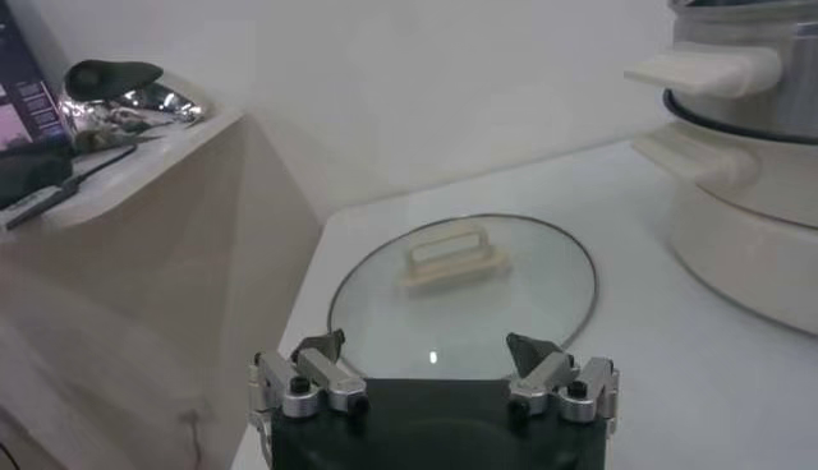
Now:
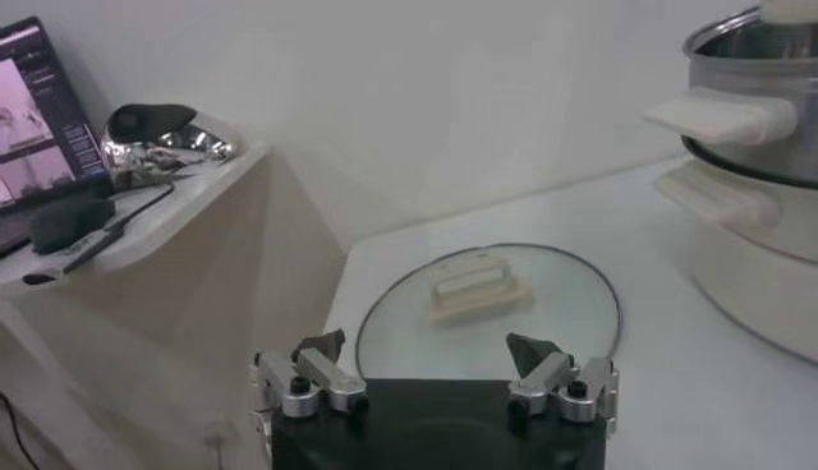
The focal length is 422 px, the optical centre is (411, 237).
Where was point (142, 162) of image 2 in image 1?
[105, 123]
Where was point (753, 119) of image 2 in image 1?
[736, 68]
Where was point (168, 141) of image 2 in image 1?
[133, 100]
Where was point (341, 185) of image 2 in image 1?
[318, 154]
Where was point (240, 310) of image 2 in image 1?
[214, 283]
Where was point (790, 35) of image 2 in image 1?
out of view
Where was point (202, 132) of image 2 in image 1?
[170, 92]
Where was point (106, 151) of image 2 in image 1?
[65, 111]
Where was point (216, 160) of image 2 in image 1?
[185, 122]
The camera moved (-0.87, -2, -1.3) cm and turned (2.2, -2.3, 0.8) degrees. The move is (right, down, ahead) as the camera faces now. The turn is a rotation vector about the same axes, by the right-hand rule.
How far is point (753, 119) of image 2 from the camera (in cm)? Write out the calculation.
Match in image 1: (736, 68)
Lens distortion: small
With the camera's turn undone = (736, 68) rotated by (-2.2, 2.3, -0.8) degrees = (756, 77)
Shift in y = 77 - 119 = -42 px
Pixels from centre = 77 - 237 = -160 px
Depth = (focal length * move down - pixels from centre * move ahead) / shift = (422 * (-2) - (-160) * (-1.3)) / (-42) = (-844 - 208) / (-42) = -1052 / (-42) = 25.0 cm
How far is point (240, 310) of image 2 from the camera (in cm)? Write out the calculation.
Match in image 1: (214, 283)
Lens distortion: small
With the camera's turn undone = (214, 283) rotated by (-2.2, 2.3, -0.8) degrees = (234, 301)
Shift in y = 301 - 310 = -9 px, too small to triangulate
Estimated depth: about 81.6 cm
